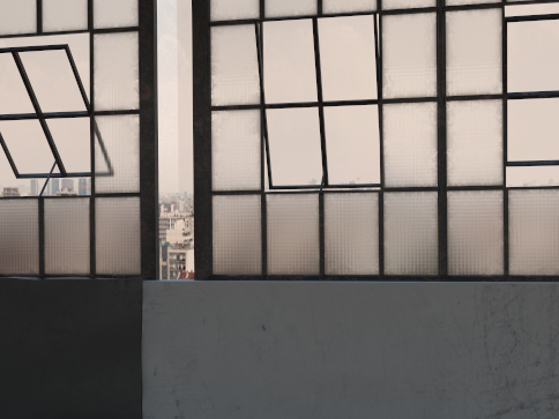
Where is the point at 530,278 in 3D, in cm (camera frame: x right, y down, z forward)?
(122, 34, 507)

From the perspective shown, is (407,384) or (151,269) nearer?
(407,384)

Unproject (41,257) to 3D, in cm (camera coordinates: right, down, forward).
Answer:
(-133, 27, 563)

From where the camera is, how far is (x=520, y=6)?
1056 inches

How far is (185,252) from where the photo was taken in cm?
3367

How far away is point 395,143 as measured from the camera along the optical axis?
17.2 ft

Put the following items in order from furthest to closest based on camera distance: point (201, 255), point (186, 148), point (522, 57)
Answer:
point (186, 148) > point (201, 255) > point (522, 57)

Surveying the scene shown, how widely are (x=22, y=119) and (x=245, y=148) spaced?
1.30 m

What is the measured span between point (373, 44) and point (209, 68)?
886mm

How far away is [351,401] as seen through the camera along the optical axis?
5.13 meters

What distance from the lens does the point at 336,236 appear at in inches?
209

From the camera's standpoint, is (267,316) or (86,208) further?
(86,208)

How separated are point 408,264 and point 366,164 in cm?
58

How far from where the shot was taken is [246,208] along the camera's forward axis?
5407mm

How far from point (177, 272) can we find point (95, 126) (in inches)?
1115

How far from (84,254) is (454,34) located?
2.28 meters

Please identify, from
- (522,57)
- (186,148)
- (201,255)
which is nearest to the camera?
(522,57)

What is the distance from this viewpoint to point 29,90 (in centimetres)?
552

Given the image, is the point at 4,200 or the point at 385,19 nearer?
the point at 385,19

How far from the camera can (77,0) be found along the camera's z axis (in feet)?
18.5

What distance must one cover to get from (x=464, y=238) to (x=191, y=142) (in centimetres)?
2886

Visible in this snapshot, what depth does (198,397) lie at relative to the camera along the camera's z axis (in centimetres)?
529

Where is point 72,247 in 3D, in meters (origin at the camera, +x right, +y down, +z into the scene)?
(-1.15, 0.21, 5.61)
